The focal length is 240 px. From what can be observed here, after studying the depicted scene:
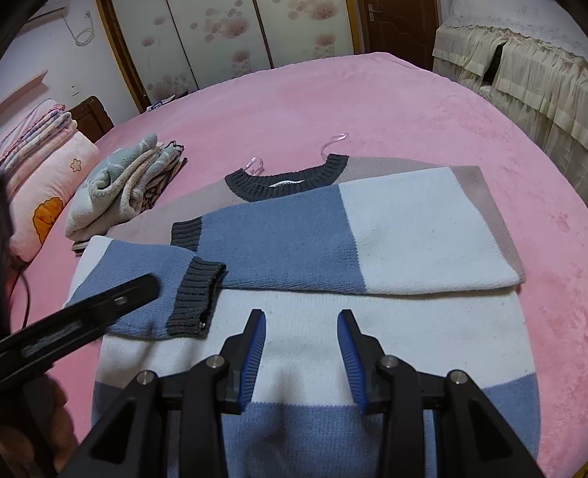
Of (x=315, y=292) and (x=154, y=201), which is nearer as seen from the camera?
(x=315, y=292)

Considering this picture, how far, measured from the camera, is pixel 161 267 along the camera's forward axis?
0.791 feet

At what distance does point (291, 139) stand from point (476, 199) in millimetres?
310

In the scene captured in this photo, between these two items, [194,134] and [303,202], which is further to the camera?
[194,134]

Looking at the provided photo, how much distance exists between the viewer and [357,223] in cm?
23.0

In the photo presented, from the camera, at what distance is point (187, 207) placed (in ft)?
1.036

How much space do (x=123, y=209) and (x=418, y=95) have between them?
0.675 meters

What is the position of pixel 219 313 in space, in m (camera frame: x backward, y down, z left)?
(-0.205, 0.067, 0.068)

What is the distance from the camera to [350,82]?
0.615 meters

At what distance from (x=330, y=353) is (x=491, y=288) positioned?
0.507 feet

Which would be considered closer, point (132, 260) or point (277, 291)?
point (277, 291)

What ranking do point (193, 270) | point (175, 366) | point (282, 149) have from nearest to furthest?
point (175, 366) < point (193, 270) < point (282, 149)

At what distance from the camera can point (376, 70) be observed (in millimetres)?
700

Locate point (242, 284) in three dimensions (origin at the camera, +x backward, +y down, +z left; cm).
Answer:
(-21.1, 4.1, 4.7)

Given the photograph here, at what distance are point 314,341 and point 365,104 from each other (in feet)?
1.618

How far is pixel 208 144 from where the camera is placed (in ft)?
1.635

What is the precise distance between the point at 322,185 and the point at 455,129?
29.6cm

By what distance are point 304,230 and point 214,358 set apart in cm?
17.1

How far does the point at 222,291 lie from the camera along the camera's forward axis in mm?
219

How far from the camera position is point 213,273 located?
0.215 metres

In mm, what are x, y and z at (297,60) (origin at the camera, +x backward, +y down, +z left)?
(-1617, -1514, -17)

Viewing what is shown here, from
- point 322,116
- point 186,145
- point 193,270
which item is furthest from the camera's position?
point 186,145

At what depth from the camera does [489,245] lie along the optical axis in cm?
17.8
